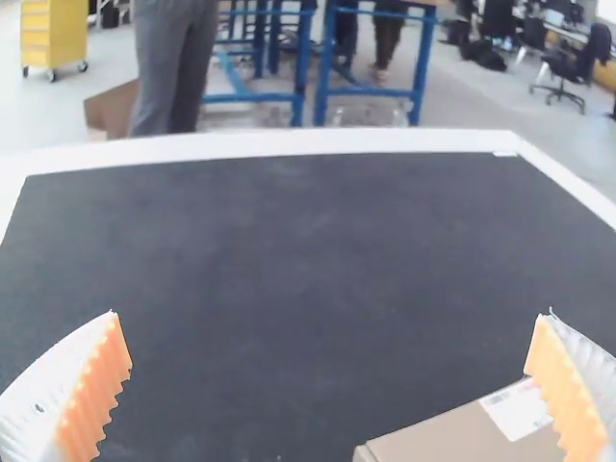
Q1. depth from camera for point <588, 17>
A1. I'd estimate 5.403 meters.

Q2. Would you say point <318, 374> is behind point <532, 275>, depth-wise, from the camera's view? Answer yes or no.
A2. no

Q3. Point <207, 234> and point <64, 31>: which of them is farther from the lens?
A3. Point <64, 31> sits farther back.

